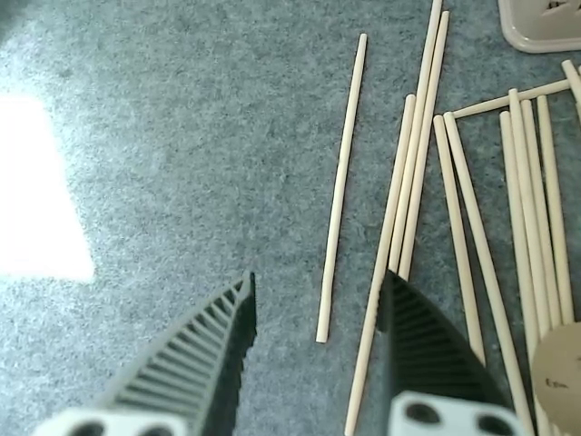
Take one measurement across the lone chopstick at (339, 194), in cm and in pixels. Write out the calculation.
Physical size ≈ 19.4 cm
Edge pixels: (320, 342), (361, 34)
Size in the image = √((361 - 320)² + (342 - 34)²) = 311 px
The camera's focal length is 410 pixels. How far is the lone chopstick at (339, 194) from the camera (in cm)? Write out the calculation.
Distance from the camera = focal length × physical size / size in the image = 410 × 19.4 / 311 = 25.6 cm
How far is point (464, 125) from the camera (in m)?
0.241
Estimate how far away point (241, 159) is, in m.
0.259
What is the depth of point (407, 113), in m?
0.245
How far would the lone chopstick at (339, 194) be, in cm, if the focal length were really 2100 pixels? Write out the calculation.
Distance from the camera = focal length × physical size / size in the image = 2100 × 19.4 / 311 = 131.0 cm
